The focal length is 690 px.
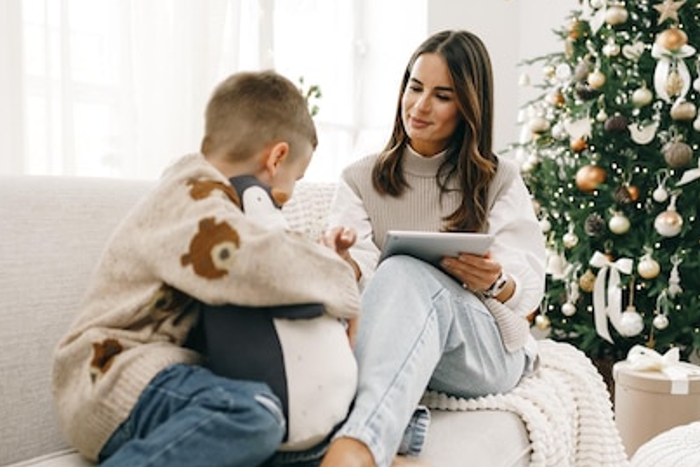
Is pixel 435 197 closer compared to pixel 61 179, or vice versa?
pixel 61 179

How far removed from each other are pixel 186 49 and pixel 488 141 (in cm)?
107

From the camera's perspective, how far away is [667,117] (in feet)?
8.35

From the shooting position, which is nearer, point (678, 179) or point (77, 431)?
point (77, 431)

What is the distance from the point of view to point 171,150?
2.17m

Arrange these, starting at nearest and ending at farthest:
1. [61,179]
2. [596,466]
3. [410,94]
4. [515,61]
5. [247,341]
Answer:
[247,341] < [61,179] < [596,466] < [410,94] < [515,61]

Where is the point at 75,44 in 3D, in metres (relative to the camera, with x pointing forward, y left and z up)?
(2.04, 0.83, 0.57)

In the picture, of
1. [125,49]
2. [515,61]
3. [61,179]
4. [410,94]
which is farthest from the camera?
[515,61]

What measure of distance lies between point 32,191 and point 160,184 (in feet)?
0.95

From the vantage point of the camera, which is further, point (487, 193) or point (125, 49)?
point (125, 49)

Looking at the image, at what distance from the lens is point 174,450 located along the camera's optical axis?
0.75m

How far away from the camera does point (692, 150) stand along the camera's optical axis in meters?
2.49

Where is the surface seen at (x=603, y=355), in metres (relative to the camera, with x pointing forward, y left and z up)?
(2.77, -0.99, -0.48)

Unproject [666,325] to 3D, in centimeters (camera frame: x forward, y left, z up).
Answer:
(241, -107, -31)

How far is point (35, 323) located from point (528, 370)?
3.36 ft

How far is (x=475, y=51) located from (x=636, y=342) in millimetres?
1533

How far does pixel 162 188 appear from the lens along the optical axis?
94cm

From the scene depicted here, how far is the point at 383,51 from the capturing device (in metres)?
3.66

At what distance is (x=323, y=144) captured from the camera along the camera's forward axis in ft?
11.6

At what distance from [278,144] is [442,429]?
1.81ft

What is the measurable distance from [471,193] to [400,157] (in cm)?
21

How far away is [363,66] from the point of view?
3.73 metres

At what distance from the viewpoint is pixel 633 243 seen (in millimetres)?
2518
